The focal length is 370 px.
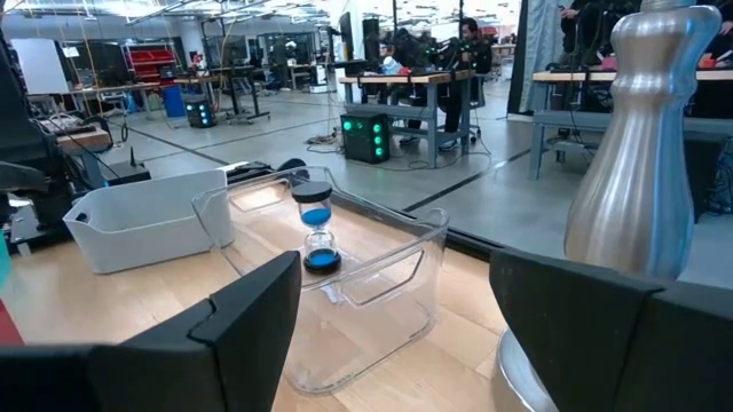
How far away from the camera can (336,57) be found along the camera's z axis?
367.4cm

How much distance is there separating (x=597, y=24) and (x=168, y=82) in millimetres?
4455

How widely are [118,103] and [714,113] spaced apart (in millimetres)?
5495

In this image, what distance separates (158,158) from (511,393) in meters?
4.250

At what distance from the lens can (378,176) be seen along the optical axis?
3295mm

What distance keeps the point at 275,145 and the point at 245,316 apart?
412.7cm

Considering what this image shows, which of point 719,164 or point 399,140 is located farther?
point 399,140

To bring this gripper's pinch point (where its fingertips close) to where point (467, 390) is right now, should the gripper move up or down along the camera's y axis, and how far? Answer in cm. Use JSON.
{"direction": "down", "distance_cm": 12.2}

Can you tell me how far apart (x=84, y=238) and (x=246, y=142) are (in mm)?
3945

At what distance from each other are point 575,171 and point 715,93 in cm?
104.7

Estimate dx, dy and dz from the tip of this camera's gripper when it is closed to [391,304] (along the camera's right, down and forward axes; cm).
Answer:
(1.6, 8.5, 27.2)

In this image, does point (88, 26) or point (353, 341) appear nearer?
point (353, 341)

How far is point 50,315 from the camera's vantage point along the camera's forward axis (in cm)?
40.8

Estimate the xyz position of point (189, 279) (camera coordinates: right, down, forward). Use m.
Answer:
(-0.216, 0.092, 0.455)

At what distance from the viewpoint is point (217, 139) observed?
4.390 m

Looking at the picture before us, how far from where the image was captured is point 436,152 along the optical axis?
3410 millimetres

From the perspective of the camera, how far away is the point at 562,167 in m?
3.217

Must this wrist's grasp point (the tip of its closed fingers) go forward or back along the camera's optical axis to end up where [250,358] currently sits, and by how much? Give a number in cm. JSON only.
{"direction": "back", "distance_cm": 3.8}

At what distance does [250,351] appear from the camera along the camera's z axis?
7.1 cm

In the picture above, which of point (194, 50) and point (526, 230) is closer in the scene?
point (526, 230)

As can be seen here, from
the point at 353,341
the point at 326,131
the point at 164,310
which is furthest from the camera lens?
the point at 326,131

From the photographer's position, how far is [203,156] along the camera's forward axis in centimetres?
376.1

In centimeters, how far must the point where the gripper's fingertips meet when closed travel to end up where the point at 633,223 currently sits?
14.3

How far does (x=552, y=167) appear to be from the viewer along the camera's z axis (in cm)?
323.7

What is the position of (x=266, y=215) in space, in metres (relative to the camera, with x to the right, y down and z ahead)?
(-0.166, 0.019, 0.623)

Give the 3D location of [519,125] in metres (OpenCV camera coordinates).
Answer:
(2.016, -1.039, 4.855)

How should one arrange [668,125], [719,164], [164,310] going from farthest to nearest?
1. [719,164]
2. [164,310]
3. [668,125]
